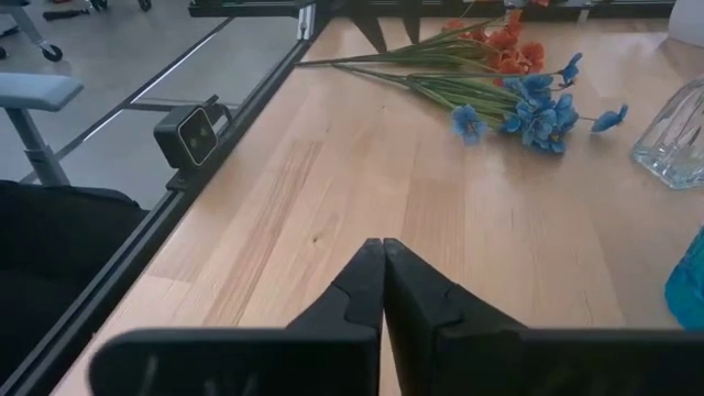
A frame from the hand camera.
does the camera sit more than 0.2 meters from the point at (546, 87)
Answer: yes
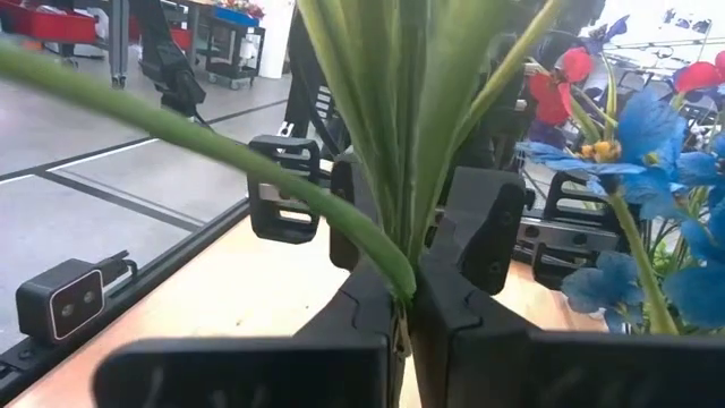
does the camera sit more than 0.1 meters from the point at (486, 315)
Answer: no
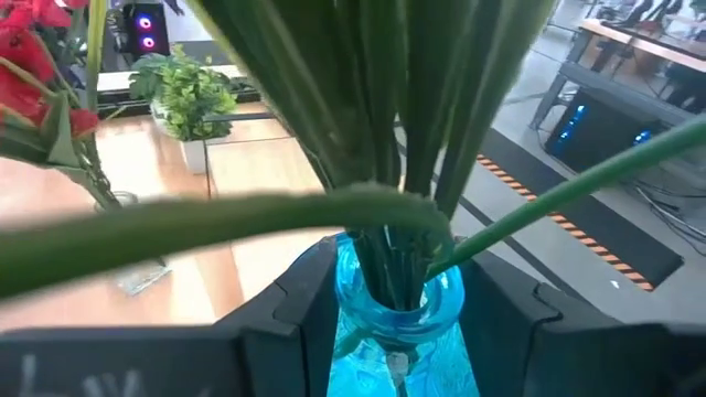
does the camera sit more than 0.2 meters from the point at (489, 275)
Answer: no
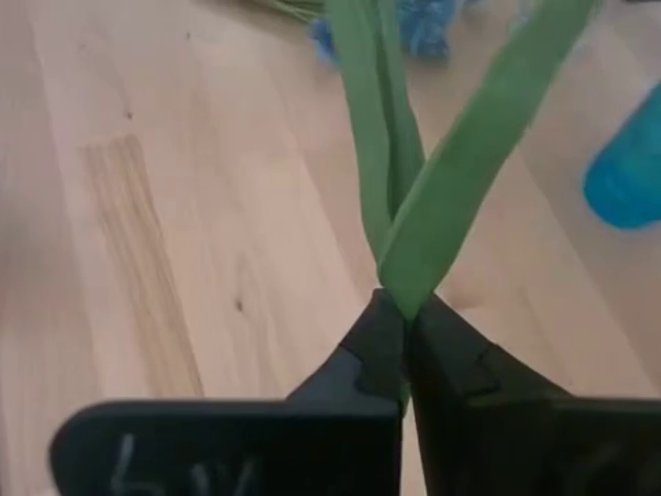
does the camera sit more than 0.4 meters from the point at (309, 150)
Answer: no
